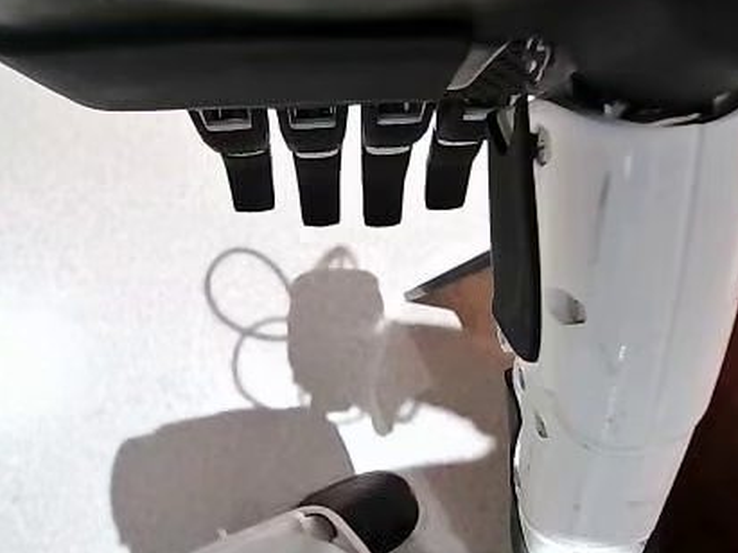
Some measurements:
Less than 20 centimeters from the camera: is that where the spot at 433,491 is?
No.

